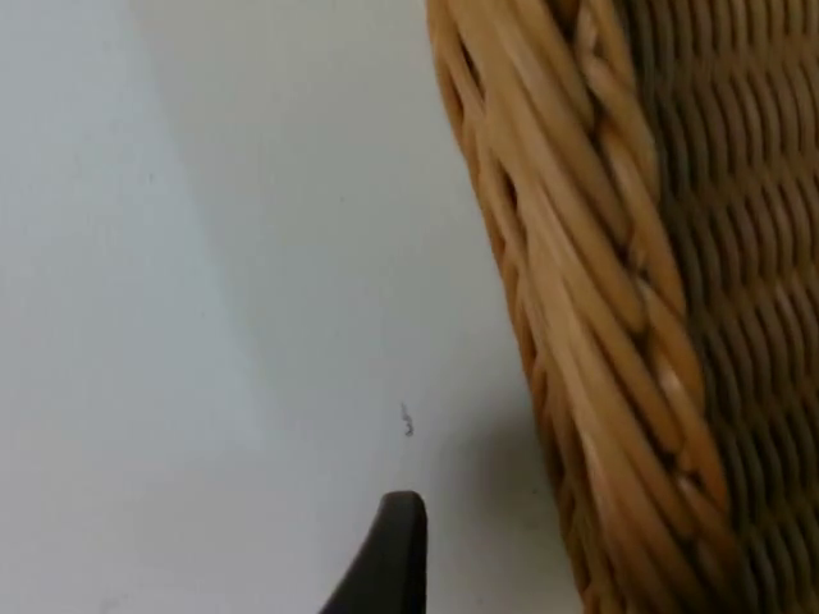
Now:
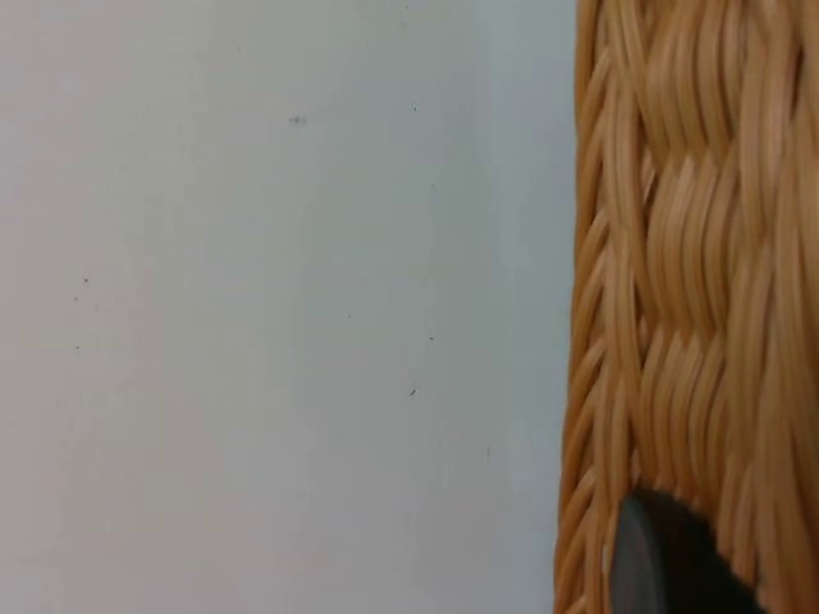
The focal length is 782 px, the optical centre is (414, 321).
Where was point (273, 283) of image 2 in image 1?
out of view
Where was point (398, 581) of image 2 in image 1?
out of view
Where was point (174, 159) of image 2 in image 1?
out of view
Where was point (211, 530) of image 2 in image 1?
out of view
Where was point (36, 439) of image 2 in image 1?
out of view
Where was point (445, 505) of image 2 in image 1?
out of view
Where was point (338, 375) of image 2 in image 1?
out of view
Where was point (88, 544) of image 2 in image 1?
out of view
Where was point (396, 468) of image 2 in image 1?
out of view
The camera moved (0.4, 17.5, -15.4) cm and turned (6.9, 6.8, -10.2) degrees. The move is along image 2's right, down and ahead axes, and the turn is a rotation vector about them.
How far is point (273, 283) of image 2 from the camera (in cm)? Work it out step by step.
Same point in image 1: out of view, so can't triangulate
Estimated depth ≈ 30.4 cm
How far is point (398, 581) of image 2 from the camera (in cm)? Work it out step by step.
Same point in image 1: out of view, so can't triangulate
Estimated depth ≈ 33.2 cm
